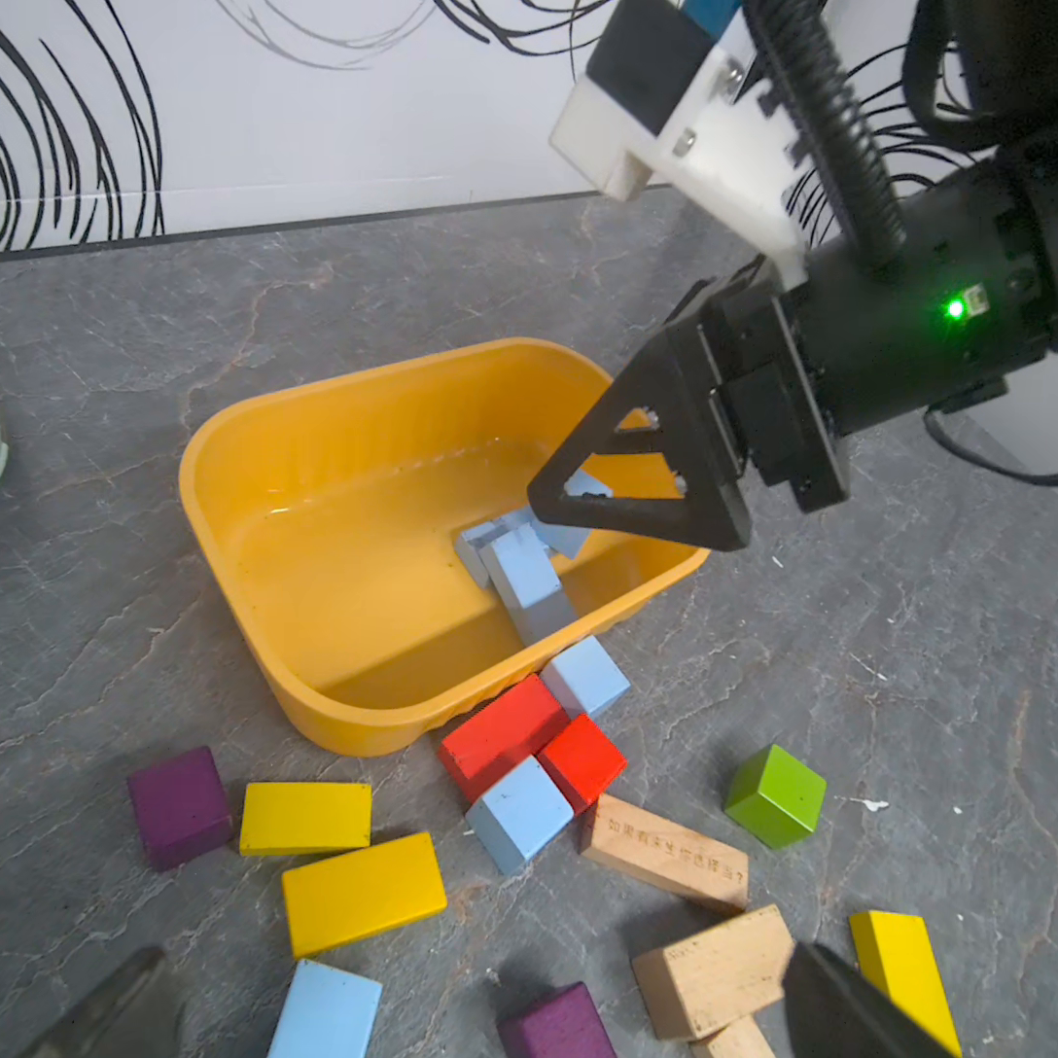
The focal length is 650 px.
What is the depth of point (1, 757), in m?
0.256
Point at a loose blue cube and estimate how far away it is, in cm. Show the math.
Pixel: (326, 1027)
Edge pixels: (281, 1013), (369, 1040)
Apparent size = sqrt((369 - 281)^2 + (1040 - 1013)^2) = 92 px
True size: about 3.0 cm
Distance = focal length * true size / apparent size = 650 * 3.0 / 92 = 21.2 cm
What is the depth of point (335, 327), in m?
0.443
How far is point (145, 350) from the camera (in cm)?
38.7
